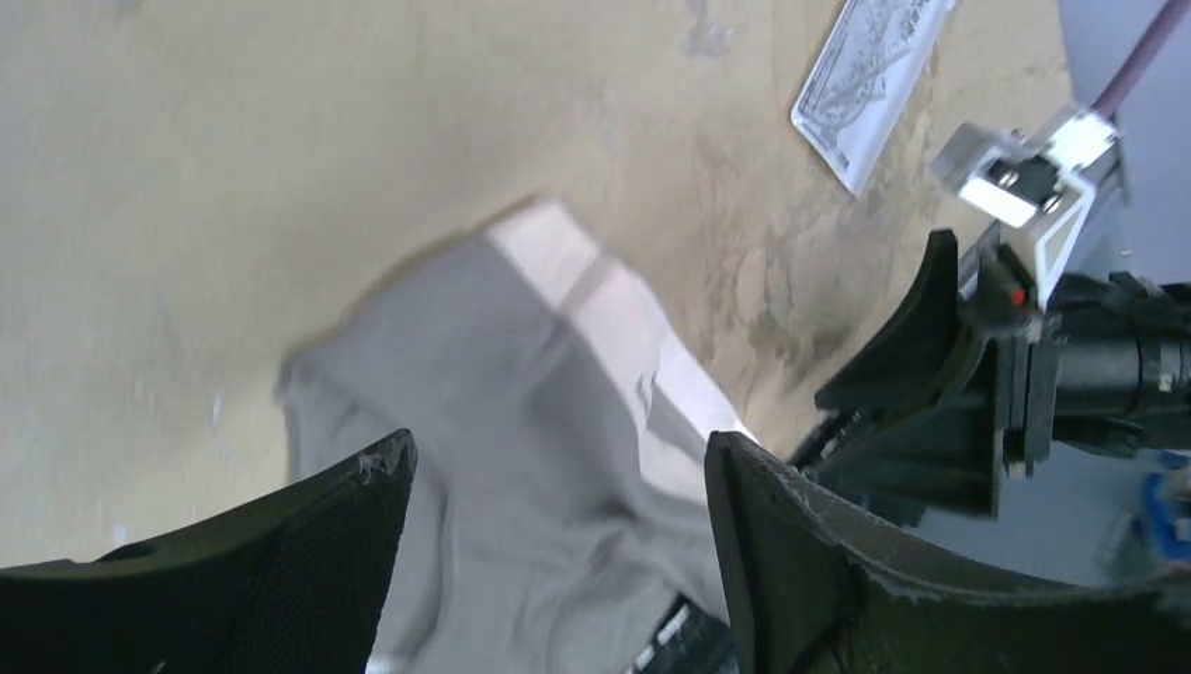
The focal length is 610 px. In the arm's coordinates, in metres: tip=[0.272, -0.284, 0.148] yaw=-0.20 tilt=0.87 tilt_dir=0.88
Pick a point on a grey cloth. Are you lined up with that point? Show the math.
Grey cloth: at (552, 553)
Spot straight below the gripper: (432, 374)
Gap right in the image ≈ 0.061 m
Gap up in the image ≈ -0.098 m
Image right, in the arm's axes = (cos(yaw), sin(yaw)) = (cos(-0.20), sin(-0.20)) = (0.980, -0.199)
Image up, in the arm's axes = (-sin(yaw), cos(yaw)) = (0.199, 0.980)
Move = gap right · image right + gap up · image up = 0.061 · (0.980, -0.199) + (-0.098) · (0.199, 0.980) = (0.040, -0.108) m
New position = tip + move = (0.272, -0.284) + (0.040, -0.108) = (0.312, -0.392) m
Distance to move = √(0.040² + (-0.108)²) = 0.115 m
Lined up (within 0.02 m)? 0.115 ≥ 0.02, so no
